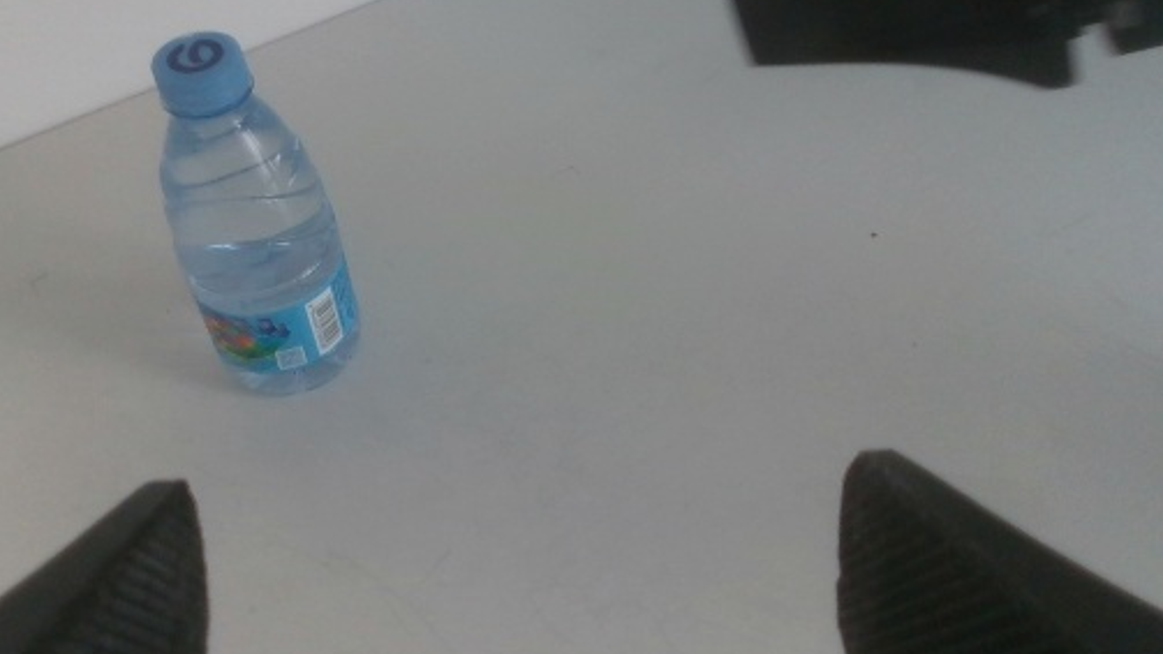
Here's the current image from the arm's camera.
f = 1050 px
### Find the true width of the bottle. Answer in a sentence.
I'd say 6.0 centimeters.

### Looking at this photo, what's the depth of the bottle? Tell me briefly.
Depth: 40.1 centimeters.

